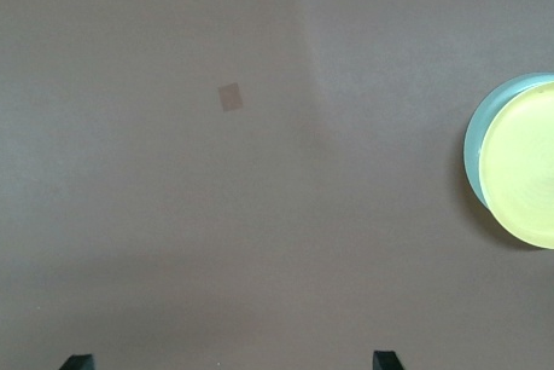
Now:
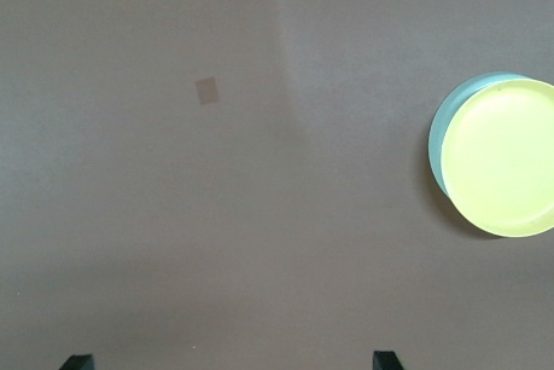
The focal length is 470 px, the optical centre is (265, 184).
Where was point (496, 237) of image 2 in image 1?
[538, 249]
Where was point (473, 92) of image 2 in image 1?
[513, 94]
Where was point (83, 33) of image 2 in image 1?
[103, 39]
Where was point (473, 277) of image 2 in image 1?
[513, 291]
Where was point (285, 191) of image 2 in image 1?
[312, 201]
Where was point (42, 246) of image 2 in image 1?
[63, 258]
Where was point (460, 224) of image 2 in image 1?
[498, 234]
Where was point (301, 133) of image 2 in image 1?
[328, 140]
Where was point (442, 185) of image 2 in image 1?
[479, 194]
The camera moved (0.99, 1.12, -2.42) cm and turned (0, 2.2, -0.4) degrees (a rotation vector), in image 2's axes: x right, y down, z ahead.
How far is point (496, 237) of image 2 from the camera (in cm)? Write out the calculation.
Match in image 1: (538, 249)
Lens distortion: small
Without the rotation = (538, 249) rotated by (0, -2.2, 0.4) degrees = (514, 249)
Shift in x = 514 - 496 = 18 px
Pixels from centre = 514 - 265 = 249 px
Depth = (focal length * move right - pixels from centre * move ahead) / shift = (470 * 0.99 - 249 * (-2.42)) / 18 = (465.3 - (-602.58)) / 18 = 1067.88 / 18 = 59.3 cm
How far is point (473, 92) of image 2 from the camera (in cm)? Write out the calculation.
Match in image 1: (513, 94)
Lens distortion: small
Without the rotation = (513, 94) rotated by (0, -2.2, 0.4) degrees = (491, 97)
Shift in x = 491 - 473 = 18 px
Pixels from centre = 491 - 265 = 226 px
Depth = (focal length * move right - pixels from centre * move ahead) / shift = (470 * 0.99 - 226 * (-2.42)) / 18 = (465.3 - (-546.92)) / 18 = 1012.22 / 18 = 56.2 cm
